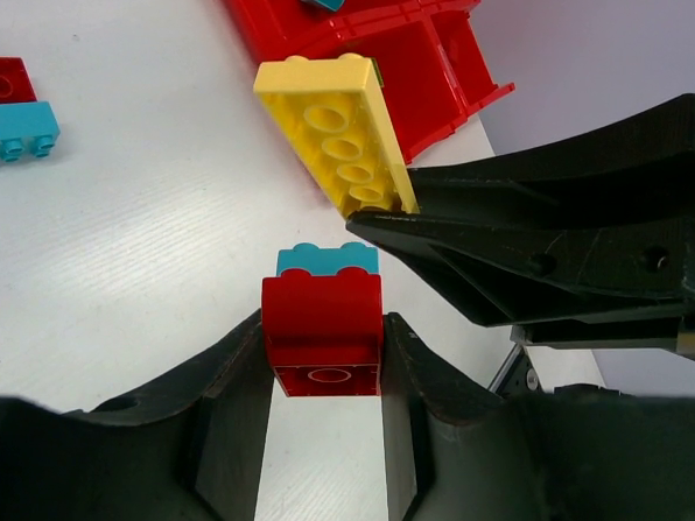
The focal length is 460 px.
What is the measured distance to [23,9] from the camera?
282mm

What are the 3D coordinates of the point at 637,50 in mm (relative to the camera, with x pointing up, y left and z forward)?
(256, -354, 559)

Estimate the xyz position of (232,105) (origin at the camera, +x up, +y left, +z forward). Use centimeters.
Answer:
(12.8, 9.5, 37.6)

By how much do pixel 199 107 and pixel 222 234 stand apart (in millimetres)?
101

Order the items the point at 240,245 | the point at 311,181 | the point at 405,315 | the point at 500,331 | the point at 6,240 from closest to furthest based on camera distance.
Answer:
the point at 6,240, the point at 240,245, the point at 311,181, the point at 405,315, the point at 500,331

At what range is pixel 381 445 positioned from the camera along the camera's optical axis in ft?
1.400

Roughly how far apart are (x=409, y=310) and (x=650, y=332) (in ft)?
1.099

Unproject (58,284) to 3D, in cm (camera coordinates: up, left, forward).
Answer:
(-1.5, 17.4, 27.0)

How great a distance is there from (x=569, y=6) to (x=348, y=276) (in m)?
0.624

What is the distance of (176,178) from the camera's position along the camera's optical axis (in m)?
0.332

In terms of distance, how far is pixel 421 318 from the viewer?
49.6cm

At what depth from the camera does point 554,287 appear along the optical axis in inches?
6.74

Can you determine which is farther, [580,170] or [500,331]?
[500,331]

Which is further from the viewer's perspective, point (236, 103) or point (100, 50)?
point (236, 103)

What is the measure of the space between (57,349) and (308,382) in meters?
0.199

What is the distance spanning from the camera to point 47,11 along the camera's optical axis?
0.291 metres

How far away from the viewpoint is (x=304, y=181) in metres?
0.416

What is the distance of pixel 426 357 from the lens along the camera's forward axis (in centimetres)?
10.1

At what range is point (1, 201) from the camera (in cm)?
25.8

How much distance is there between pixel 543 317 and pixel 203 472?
0.142 metres

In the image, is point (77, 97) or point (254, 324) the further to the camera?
point (77, 97)

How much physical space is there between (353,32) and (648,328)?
32.0 centimetres

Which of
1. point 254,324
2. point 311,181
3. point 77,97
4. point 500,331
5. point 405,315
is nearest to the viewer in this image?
point 254,324
